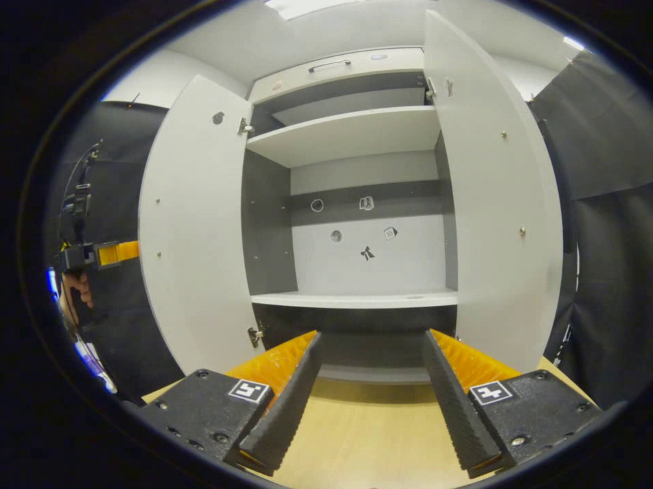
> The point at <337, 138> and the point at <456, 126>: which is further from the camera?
Looks like the point at <337, 138>.
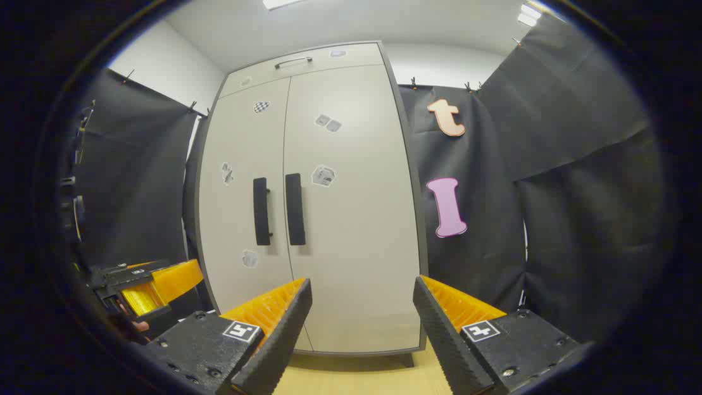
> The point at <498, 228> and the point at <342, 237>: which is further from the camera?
Looks like the point at <498, 228>.
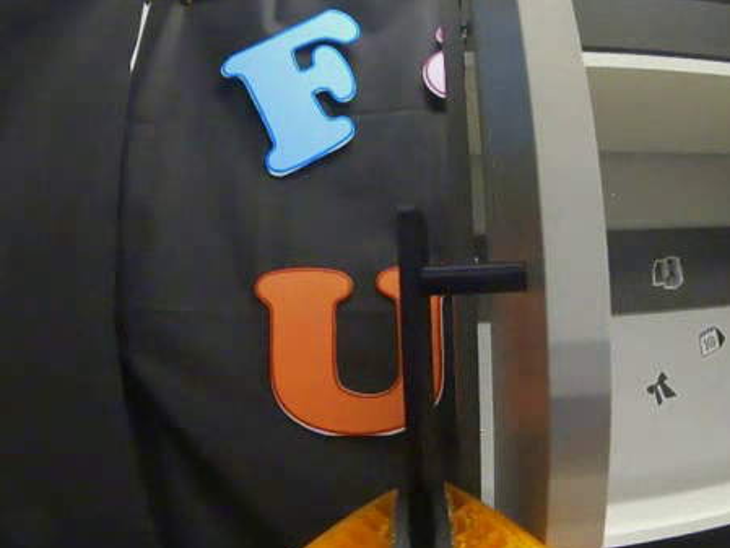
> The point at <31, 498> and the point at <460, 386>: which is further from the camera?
Looks like the point at <31, 498>.
